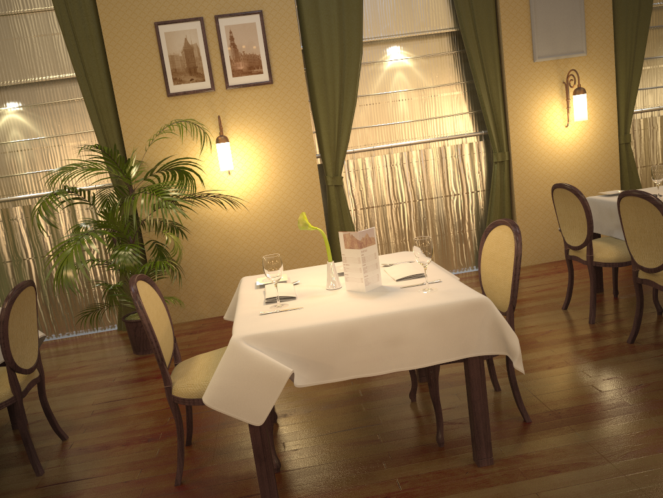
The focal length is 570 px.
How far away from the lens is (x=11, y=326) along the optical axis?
279cm

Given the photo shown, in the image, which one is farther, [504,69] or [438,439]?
[504,69]

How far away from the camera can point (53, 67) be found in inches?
195

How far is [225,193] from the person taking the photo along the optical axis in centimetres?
517

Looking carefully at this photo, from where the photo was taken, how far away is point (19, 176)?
5160 mm

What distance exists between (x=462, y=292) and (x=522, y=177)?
350 centimetres

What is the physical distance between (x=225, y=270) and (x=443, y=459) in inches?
126

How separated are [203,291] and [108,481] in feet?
8.74

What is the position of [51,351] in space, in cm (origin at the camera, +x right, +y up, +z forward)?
(-243, -88, 498)

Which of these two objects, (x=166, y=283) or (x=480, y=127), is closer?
(x=166, y=283)

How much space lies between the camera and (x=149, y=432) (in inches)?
125

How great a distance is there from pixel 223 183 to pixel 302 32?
152 centimetres

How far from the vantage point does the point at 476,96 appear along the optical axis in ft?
18.2

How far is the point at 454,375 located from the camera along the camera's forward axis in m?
3.37

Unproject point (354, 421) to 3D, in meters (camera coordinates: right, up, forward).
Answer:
(0.12, -0.89, 2.99)

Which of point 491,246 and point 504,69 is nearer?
point 491,246

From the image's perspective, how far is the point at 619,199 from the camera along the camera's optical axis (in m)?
3.28

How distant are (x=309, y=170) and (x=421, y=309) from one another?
3188 millimetres

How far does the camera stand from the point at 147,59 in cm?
491

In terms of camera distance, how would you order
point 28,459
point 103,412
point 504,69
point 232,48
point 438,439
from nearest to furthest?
1. point 438,439
2. point 28,459
3. point 103,412
4. point 232,48
5. point 504,69

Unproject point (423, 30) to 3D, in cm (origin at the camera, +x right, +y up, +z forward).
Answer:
(84, 200, 528)

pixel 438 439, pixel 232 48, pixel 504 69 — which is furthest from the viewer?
pixel 504 69

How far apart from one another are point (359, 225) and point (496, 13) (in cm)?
233
